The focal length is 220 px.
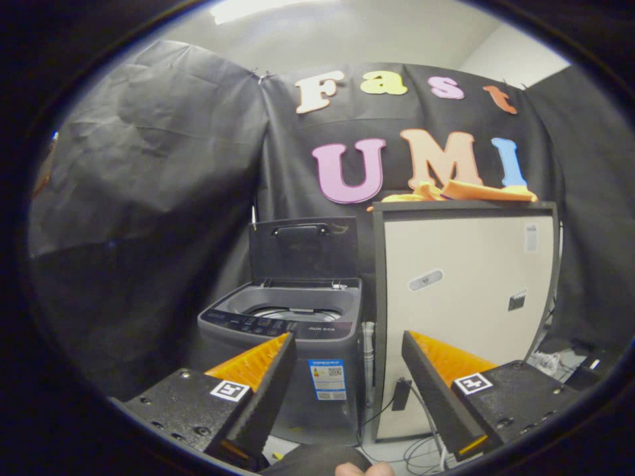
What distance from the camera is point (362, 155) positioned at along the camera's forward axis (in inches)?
30.77

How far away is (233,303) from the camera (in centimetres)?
58.7

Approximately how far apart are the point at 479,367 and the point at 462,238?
0.259 metres

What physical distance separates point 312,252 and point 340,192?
1.098 ft

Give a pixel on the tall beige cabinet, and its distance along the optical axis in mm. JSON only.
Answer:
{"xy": [464, 291], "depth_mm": 275}

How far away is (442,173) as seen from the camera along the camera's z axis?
0.696m

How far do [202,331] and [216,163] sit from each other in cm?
59.6

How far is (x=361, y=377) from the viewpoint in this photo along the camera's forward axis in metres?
0.383

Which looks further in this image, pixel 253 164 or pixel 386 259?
pixel 253 164

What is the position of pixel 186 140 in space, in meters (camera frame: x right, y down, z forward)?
(-0.441, -0.362, 0.542)

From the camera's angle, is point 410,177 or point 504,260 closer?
point 504,260

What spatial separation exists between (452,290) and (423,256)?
3.20 inches

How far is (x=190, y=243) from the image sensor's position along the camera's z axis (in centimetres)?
60.9

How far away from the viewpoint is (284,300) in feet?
2.098

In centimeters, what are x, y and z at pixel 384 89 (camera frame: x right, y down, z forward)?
(26.7, -79.4, 73.6)

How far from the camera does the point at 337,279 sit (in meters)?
0.622

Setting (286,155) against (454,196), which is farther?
(286,155)

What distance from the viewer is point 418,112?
0.711 meters
